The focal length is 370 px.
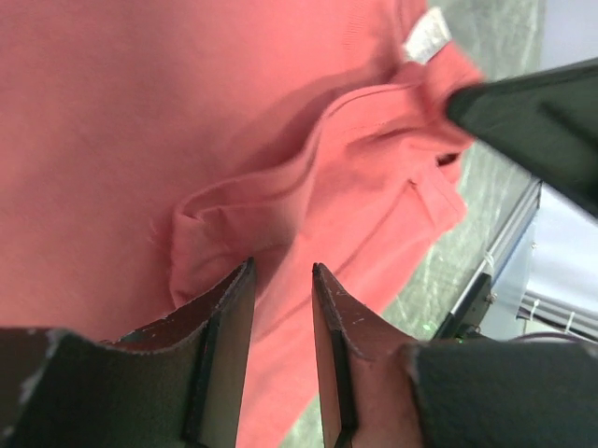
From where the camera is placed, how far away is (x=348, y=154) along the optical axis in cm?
19.6

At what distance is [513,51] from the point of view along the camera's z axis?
0.330 metres

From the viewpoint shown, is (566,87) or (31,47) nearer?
(31,47)

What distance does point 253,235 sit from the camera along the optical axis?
16.3 cm

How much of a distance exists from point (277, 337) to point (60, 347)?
16.8cm

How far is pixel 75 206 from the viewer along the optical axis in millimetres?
112

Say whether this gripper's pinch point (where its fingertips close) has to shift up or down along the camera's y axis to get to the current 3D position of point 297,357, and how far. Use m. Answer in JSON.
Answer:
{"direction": "down", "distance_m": 0.059}

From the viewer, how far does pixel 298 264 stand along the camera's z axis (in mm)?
192

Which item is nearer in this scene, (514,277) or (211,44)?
(211,44)

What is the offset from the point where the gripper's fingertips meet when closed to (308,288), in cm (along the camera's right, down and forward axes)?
(1.2, 1.7, 5.1)

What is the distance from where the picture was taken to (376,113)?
0.189m

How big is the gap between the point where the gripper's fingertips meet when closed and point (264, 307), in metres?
0.037

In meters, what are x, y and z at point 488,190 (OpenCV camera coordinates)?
(0.201, -0.038, 0.384)

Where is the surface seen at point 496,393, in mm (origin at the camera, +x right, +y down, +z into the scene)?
(17, 14, 31)

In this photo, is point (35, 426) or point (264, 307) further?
point (264, 307)

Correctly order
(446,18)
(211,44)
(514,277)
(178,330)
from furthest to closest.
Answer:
(514,277) → (446,18) → (211,44) → (178,330)

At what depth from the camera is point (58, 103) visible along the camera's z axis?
102mm

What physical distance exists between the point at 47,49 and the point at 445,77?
144 mm

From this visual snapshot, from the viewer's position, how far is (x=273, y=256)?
173mm

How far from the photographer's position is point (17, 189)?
101mm

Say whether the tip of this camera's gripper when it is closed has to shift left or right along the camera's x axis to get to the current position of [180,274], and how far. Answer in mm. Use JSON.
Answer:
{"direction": "left", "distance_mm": 40}

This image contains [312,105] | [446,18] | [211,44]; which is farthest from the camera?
[446,18]

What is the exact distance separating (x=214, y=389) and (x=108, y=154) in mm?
81

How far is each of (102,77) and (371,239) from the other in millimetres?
173

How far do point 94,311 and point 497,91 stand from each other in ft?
0.573

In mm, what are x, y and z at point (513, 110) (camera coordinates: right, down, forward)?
(88, -47, 148)

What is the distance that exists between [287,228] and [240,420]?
10.8cm
